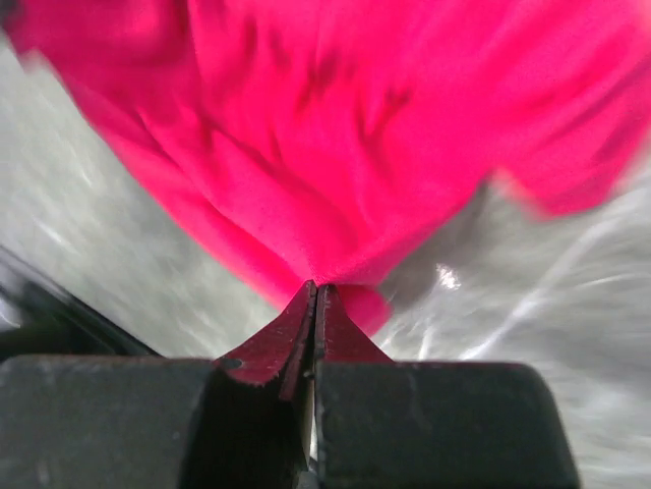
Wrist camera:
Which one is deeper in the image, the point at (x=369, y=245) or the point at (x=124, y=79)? the point at (x=124, y=79)
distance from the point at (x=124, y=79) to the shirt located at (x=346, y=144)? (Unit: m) 0.177 m
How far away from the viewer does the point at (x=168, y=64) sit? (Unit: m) 0.266 m
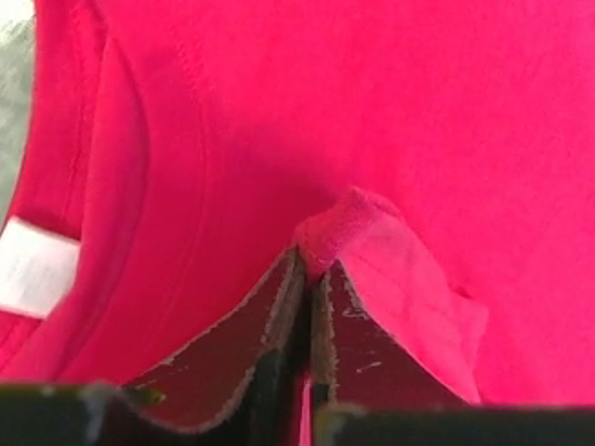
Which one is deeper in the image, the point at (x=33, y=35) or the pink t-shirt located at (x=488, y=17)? the pink t-shirt located at (x=488, y=17)
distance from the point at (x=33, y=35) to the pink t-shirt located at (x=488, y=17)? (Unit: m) 0.160 m
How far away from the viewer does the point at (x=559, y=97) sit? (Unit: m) 0.282 m
